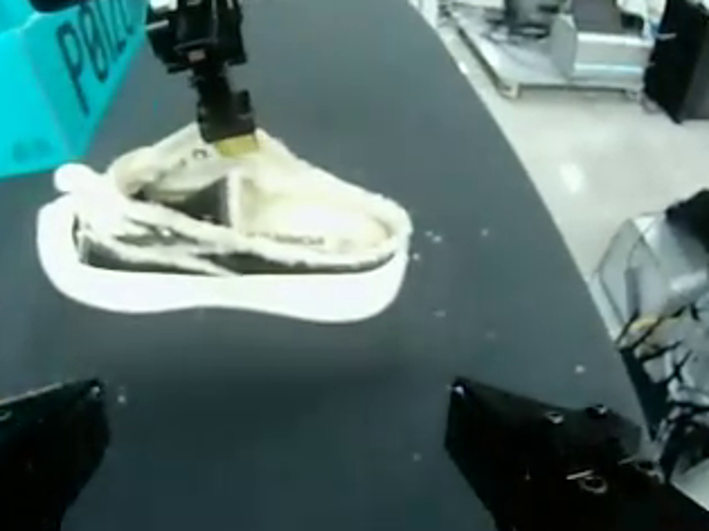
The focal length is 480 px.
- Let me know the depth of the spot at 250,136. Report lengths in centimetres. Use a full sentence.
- The spot at 250,136 sits 23.1cm from the camera.
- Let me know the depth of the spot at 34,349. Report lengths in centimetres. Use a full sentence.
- The spot at 34,349 sits 28.1cm from the camera.
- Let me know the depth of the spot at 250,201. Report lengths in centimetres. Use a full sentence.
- The spot at 250,201 sits 30.4cm from the camera.
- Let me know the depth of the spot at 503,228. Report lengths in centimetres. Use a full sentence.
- The spot at 503,228 sits 35.5cm from the camera.
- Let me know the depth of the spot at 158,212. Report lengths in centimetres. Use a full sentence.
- The spot at 158,212 sits 26.8cm from the camera.
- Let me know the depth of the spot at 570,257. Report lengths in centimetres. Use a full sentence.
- The spot at 570,257 sits 33.7cm from the camera.
